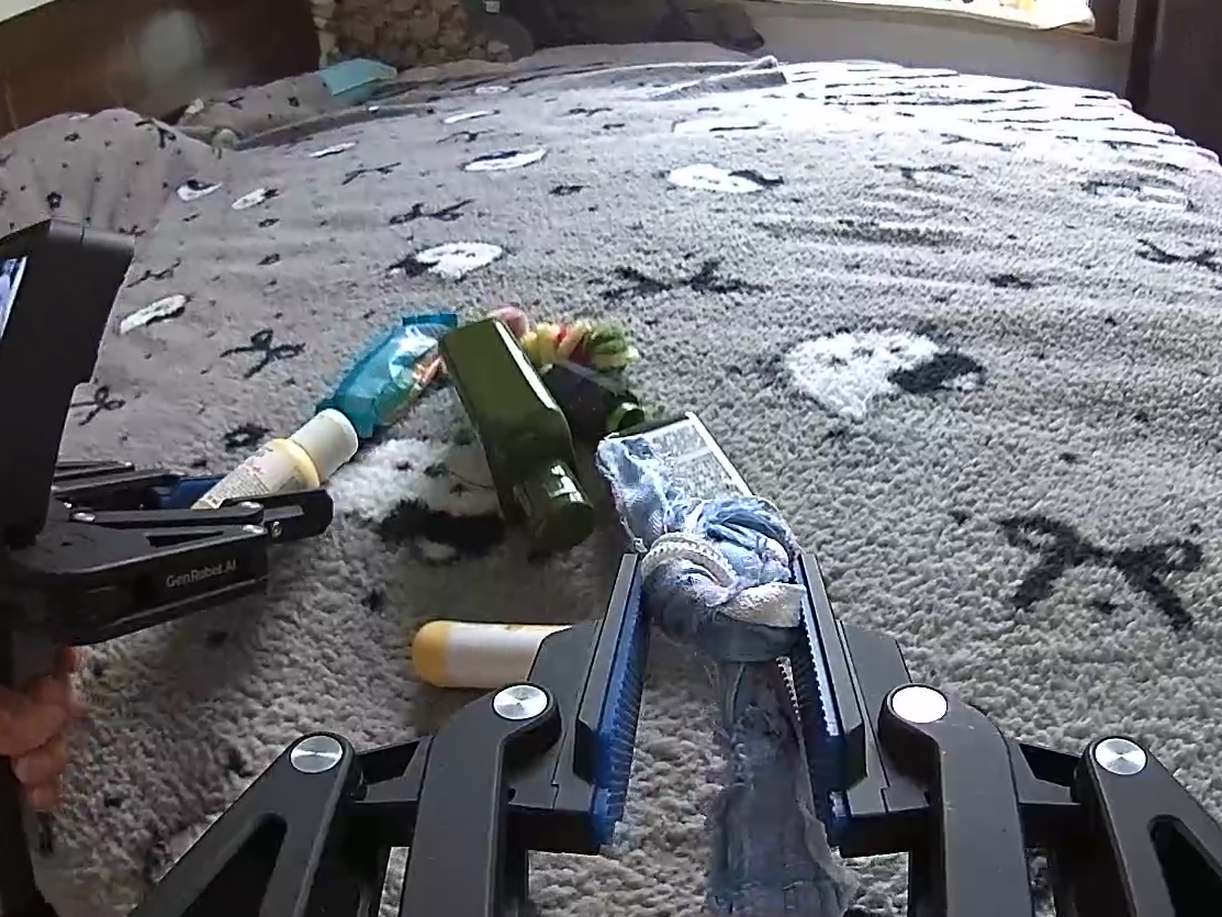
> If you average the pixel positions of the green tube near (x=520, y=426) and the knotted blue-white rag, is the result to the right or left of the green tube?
right
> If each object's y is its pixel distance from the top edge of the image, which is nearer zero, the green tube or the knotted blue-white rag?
the green tube
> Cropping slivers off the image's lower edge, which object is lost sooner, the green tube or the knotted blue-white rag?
the knotted blue-white rag
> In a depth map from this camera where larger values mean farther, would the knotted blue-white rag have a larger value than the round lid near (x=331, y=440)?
no
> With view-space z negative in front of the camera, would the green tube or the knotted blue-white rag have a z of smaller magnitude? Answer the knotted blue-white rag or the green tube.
the knotted blue-white rag
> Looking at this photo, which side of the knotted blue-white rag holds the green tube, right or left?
left
